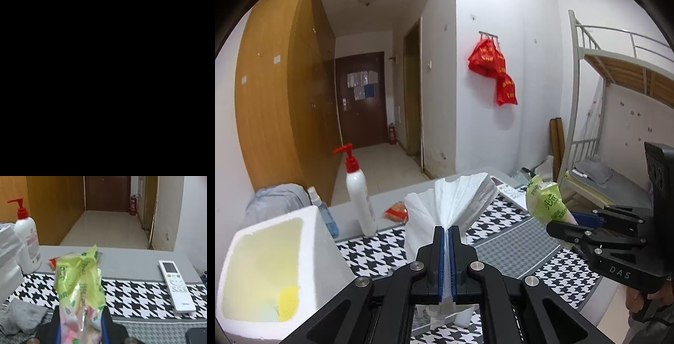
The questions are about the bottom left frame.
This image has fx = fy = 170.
the houndstooth mat located at <136, 297> further from lens than pixel <186, 229>
Reply YES or NO.
NO
Between pixel <203, 296> and the grey sock located at <17, 316>, what's the distance?
0.416 m
Length of the straight line joining the white remote located at <177, 285> and pixel <186, 229>?
1.046 m
Not the pixel distance, the real one: how far is the houndstooth mat located at <136, 297> from the tissues located at <2, 247>?
0.291 m
Which has more distance from the camera: the tissues located at <2, 247> or the white remote located at <177, 285>?
the white remote
